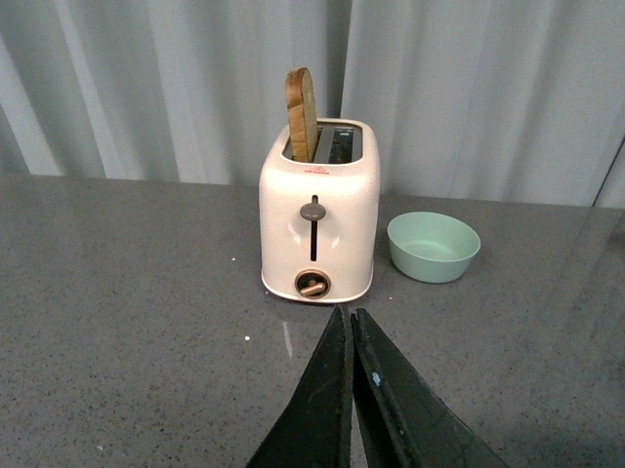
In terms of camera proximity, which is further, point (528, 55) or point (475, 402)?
point (528, 55)

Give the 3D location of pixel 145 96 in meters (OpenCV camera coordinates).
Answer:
(-0.292, -0.251, 0.676)

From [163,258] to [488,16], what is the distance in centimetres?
56.9

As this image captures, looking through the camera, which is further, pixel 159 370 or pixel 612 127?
pixel 612 127

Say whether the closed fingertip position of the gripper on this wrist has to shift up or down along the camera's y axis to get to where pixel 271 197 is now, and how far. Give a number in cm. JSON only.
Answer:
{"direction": "up", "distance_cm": 6.3}

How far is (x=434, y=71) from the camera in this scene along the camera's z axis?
1.947ft

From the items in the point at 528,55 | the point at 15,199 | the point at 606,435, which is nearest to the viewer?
the point at 606,435

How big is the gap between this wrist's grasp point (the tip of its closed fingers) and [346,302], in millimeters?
364

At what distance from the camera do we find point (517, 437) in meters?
0.321

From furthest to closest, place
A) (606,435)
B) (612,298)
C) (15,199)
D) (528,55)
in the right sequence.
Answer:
(15,199), (528,55), (612,298), (606,435)

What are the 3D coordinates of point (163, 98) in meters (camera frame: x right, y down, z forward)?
(-0.256, -0.242, 0.667)

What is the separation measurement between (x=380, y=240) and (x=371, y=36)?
11.83 inches

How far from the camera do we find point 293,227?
392 millimetres

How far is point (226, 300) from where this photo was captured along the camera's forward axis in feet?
1.523

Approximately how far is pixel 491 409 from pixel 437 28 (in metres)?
0.507

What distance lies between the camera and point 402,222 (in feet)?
1.842

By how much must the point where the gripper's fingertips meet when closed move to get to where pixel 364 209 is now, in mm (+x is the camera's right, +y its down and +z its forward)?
(43, -51, 281)

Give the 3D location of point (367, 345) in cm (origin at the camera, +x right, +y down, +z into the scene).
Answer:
(1.2, 2.2, 8.1)

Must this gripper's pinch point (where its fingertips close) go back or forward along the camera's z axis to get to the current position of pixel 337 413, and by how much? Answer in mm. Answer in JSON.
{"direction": "back", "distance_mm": 38}

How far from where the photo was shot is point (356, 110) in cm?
62.8

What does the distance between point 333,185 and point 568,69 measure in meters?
0.464

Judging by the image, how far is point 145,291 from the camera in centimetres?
47.9

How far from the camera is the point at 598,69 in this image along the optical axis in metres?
0.571

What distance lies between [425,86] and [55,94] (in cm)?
63.9

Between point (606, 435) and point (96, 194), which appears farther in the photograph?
point (96, 194)

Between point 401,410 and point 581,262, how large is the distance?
0.605 m

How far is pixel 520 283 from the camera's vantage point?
50.1 cm
